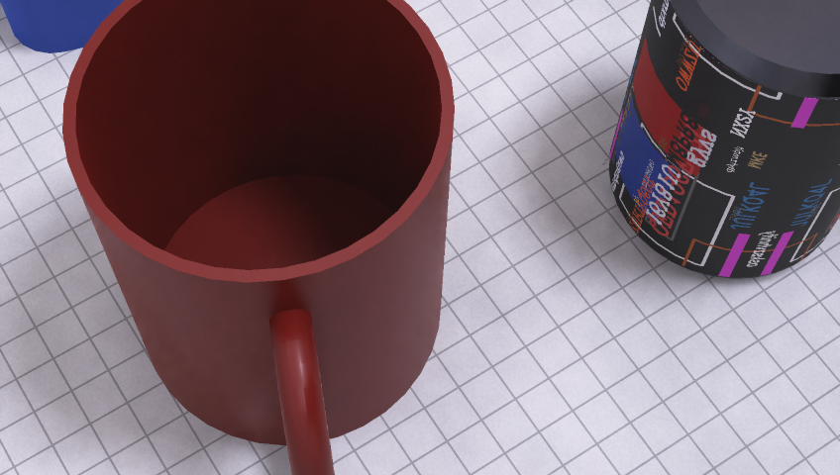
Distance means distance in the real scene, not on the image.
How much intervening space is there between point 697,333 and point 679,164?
6.3 cm

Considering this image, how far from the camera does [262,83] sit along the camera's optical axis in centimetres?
38.8

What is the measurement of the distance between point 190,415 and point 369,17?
13.3cm

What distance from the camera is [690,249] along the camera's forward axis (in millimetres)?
412

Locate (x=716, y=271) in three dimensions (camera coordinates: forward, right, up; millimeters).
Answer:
(418, 90, -10)

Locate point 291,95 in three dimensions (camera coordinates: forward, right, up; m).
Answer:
(0.395, -0.037, 0.041)

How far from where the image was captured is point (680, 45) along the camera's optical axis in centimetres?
34.6

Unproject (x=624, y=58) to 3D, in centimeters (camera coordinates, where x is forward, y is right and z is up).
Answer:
(46.3, 6.9, 6.0)

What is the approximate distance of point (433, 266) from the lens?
356mm

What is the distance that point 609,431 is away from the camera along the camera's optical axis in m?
0.403

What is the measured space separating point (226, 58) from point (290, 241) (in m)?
0.073

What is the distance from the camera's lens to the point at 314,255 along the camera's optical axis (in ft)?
1.387

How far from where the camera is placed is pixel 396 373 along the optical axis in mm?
386

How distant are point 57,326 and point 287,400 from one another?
13.5 centimetres

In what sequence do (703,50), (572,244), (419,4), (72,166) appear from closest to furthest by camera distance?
(72,166)
(703,50)
(572,244)
(419,4)

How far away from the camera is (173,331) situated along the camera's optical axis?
340mm

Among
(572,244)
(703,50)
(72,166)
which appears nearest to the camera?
(72,166)

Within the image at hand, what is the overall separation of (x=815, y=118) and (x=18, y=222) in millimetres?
243

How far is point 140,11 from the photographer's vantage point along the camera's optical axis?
33.6 centimetres

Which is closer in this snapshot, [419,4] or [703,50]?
[703,50]

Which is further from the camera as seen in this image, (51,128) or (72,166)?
(51,128)

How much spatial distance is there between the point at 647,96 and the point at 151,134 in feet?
0.448

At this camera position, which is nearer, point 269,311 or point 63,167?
point 269,311
